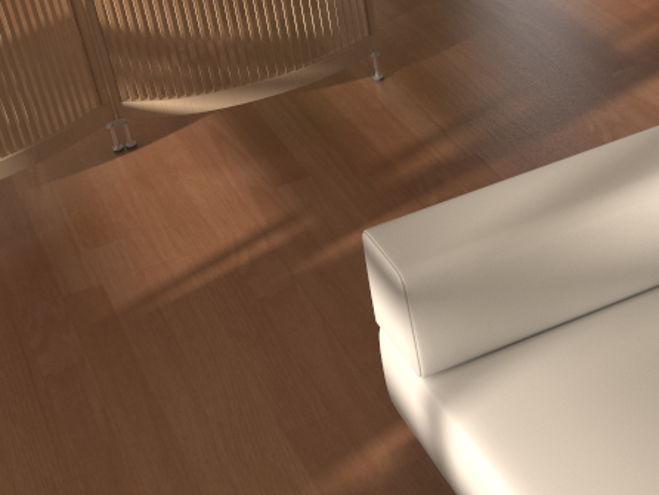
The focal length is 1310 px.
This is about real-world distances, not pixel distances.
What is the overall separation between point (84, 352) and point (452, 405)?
3.76 feet

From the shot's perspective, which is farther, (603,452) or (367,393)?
(367,393)

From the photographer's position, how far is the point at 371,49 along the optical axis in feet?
12.1

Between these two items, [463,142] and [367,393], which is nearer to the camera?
[367,393]

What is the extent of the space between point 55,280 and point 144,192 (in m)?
0.39

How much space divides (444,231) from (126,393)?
0.99 m

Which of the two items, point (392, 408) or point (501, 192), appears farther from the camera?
point (392, 408)

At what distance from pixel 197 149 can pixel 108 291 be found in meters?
0.63

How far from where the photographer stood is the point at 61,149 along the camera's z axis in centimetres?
349

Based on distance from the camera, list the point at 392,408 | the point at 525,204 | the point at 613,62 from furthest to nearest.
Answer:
1. the point at 613,62
2. the point at 392,408
3. the point at 525,204

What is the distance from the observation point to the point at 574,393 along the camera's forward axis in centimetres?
201

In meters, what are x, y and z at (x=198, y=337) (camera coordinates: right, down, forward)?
(-0.29, 0.20, 2.92)

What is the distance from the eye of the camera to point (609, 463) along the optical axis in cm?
187

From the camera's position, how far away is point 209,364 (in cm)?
284

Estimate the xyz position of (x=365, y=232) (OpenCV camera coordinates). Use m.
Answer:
(0.06, -0.02, 2.14)

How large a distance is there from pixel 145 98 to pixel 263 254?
0.68m

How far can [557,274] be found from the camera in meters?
2.11

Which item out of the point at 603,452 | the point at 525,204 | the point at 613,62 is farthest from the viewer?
the point at 613,62

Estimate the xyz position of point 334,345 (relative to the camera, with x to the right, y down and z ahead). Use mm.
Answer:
(12, 210, 2824)

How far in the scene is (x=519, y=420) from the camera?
6.52 ft

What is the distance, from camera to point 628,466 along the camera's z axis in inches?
73.3

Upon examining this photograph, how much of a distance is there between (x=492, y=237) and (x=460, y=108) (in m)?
1.55

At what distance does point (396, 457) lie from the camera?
252cm
